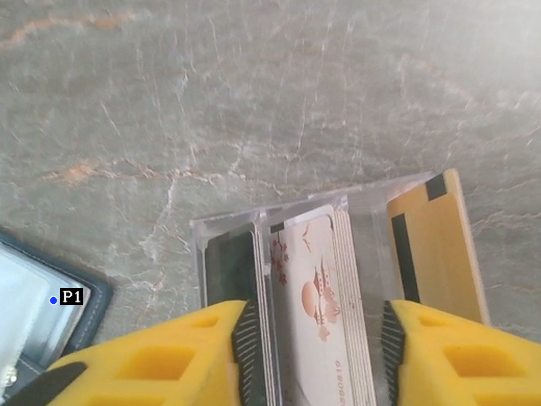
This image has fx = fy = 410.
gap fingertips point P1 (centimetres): 17.8
